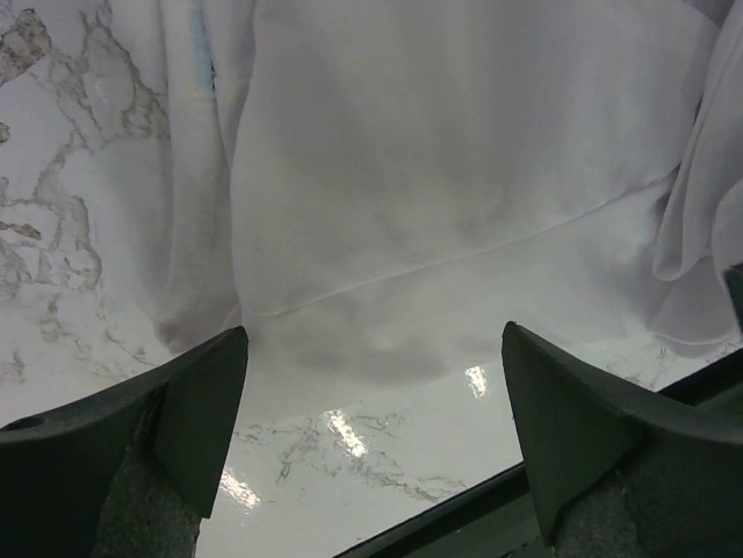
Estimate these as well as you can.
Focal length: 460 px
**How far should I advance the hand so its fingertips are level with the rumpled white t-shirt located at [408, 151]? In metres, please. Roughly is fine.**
0.06 metres

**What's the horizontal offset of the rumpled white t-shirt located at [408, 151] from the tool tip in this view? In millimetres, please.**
12 millimetres to the right

